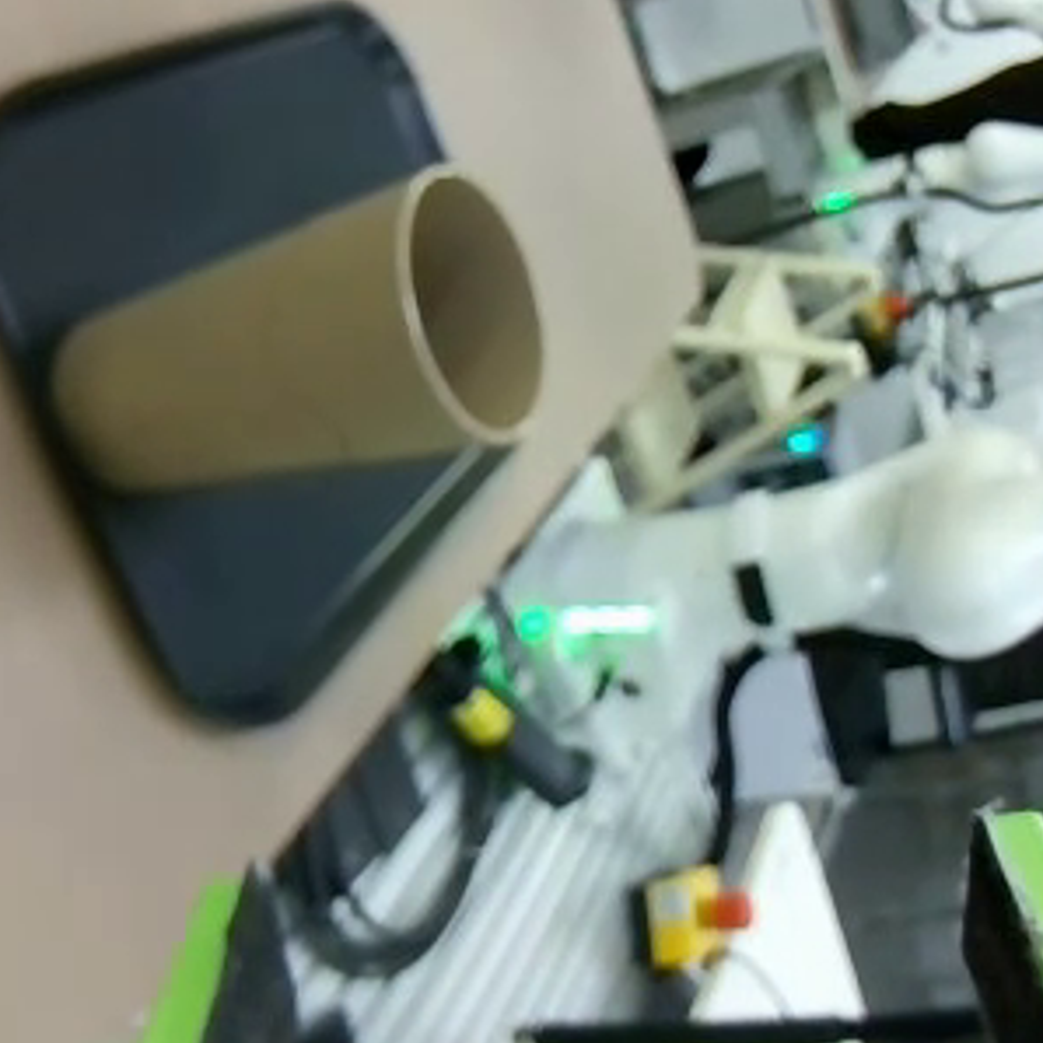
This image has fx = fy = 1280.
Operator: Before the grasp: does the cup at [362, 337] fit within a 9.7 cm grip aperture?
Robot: Yes.
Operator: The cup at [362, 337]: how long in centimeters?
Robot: 16.9 cm.
